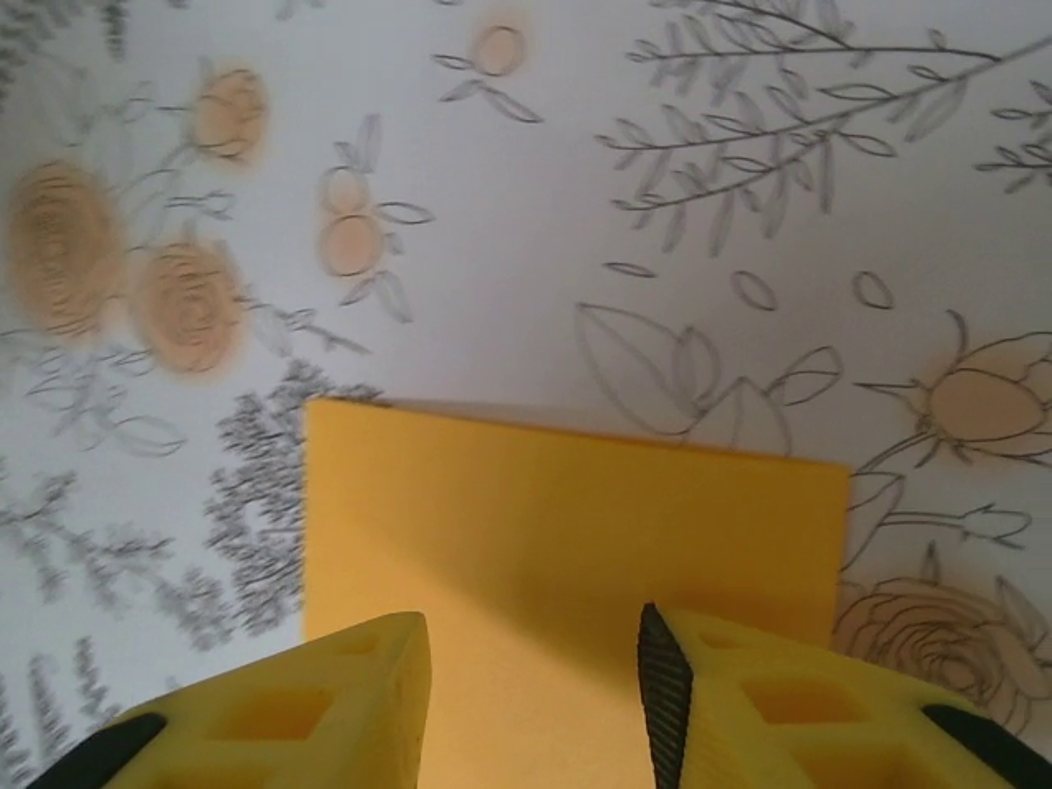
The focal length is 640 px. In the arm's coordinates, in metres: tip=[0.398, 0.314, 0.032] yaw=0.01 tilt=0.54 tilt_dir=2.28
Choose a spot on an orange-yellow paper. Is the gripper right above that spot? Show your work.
Orange-yellow paper: at (531, 541)
Where the gripper would land: (570, 603)
Error right in the picture ≈ -0.007 m
Error up in the picture ≈ 0.010 m
Picture right, in the arm's axes = (cos(yaw), sin(yaw)) = (cos(0.01), sin(0.01)) = (1.000, 0.010)
Picture up, in the arm's axes = (-sin(yaw), cos(yaw)) = (-0.010, 1.000)
Move = error right × picture right + error up × picture up = -0.007 × (1.000, 0.010) + 0.010 × (-0.010, 1.000) = (-0.007, 0.010) m
Goal = tip + move = (0.398, 0.314) + (-0.007, 0.010) = (0.391, 0.324) m
Length of the move = √((-0.007)² + 0.010²) = 0.012 m
Lined up (within 0.02 m)? 0.012 < 0.02, so yes
